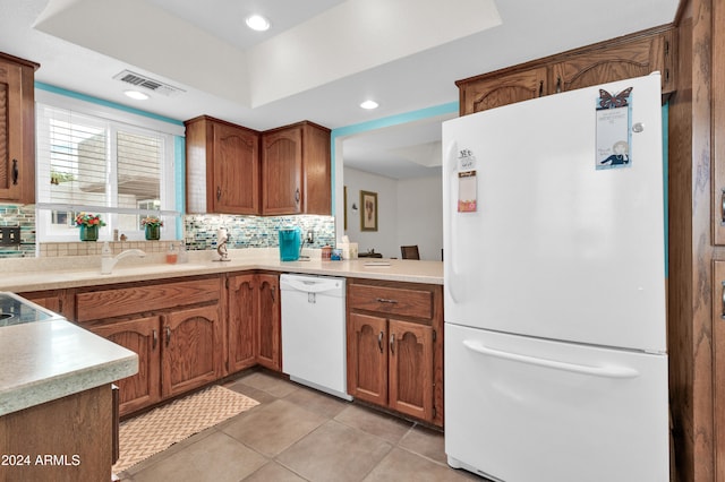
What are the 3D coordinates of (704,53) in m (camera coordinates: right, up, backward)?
(1.18, 0.65, -1.20)

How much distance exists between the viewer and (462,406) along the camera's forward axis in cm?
157

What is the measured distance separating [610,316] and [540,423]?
50 centimetres

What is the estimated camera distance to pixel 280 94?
253cm

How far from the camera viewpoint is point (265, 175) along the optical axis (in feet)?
11.1

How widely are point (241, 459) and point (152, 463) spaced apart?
0.42 m

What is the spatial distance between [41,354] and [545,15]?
7.14 feet

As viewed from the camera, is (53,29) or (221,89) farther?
(221,89)

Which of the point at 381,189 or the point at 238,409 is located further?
the point at 381,189

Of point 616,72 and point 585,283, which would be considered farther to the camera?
point 616,72

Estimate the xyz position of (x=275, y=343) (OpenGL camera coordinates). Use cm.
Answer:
(-65, -77, -260)

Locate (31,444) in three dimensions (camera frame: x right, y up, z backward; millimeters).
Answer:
(-519, -319, -544)

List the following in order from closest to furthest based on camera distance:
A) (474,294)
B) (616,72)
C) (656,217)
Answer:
(656,217) → (474,294) → (616,72)

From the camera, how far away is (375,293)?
2.08m

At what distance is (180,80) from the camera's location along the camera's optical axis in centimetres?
225

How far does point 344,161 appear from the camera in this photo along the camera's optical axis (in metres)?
5.49

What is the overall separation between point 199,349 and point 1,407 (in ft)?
6.70

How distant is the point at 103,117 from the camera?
2.57 metres

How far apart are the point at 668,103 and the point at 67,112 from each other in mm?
3690

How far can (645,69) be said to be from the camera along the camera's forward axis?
1742 millimetres

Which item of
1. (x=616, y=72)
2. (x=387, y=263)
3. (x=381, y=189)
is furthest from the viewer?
(x=381, y=189)

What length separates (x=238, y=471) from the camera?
164cm

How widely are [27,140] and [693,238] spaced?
3.30 meters
